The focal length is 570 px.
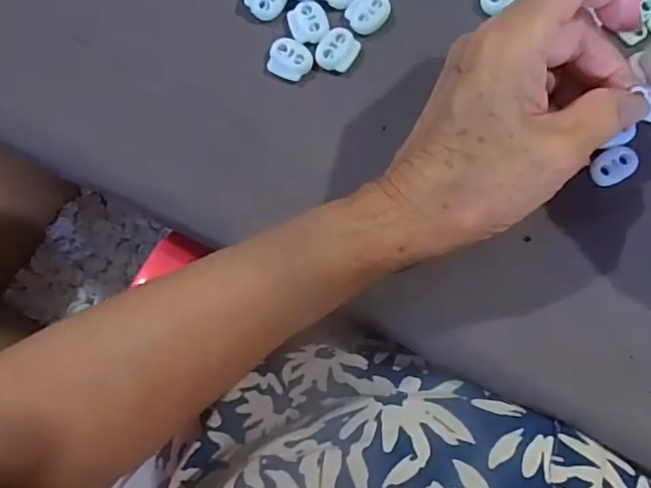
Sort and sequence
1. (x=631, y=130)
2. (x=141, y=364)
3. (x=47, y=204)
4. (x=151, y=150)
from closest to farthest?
1. (x=141, y=364)
2. (x=631, y=130)
3. (x=151, y=150)
4. (x=47, y=204)

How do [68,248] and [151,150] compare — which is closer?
[151,150]

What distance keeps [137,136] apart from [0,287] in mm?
426

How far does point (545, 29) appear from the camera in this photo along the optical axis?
0.684ft

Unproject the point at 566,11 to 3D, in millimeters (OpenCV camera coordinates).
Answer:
(92, -88, 212)

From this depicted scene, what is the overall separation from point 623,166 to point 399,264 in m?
0.125

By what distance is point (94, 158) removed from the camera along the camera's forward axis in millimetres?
509

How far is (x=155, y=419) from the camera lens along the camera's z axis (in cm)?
24.7

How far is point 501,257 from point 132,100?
0.396 m

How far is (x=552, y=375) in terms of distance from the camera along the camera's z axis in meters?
0.256

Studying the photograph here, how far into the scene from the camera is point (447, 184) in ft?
0.685

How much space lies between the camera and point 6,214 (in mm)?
797

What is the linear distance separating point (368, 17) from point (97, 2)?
0.961ft

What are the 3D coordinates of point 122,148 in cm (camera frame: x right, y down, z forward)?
(-18.3, -8.7, 53.5)

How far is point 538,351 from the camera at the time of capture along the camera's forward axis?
258 mm

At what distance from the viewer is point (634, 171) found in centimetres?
25.8

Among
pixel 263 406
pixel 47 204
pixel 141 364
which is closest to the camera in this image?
pixel 141 364

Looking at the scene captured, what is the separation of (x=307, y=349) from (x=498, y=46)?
18.2 cm

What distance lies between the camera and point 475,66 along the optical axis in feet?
0.680

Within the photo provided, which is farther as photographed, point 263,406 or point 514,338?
point 263,406

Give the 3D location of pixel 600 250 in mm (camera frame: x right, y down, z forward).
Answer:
(128, 3, 256)

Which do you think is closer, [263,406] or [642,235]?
[642,235]

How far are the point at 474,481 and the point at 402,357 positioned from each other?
79mm
